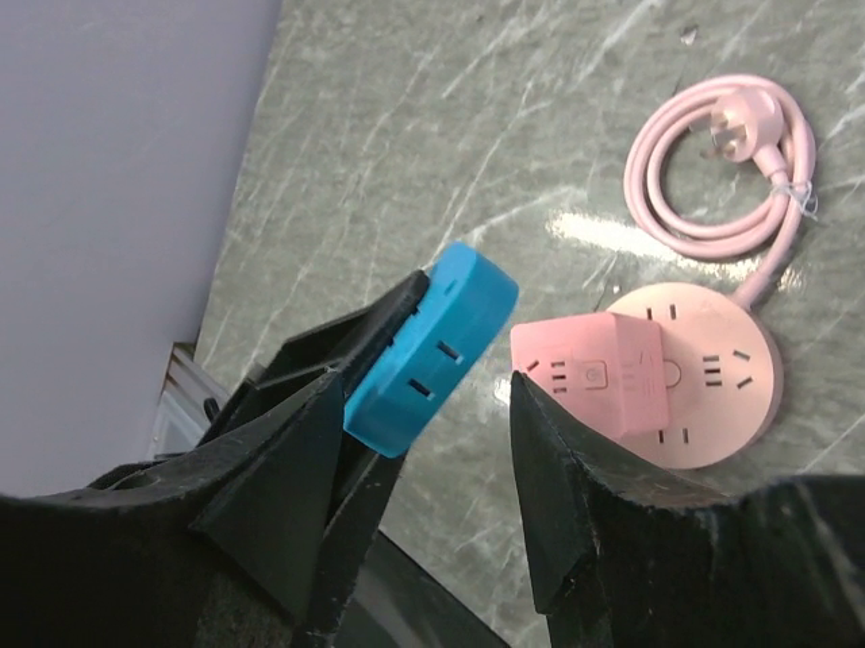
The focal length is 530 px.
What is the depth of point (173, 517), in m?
0.060
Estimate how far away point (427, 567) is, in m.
0.417
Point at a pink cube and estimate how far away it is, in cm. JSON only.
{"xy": [602, 371], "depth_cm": 24.6}
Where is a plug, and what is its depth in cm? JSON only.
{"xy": [433, 344], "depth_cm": 14.9}
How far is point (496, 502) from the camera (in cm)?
38.1
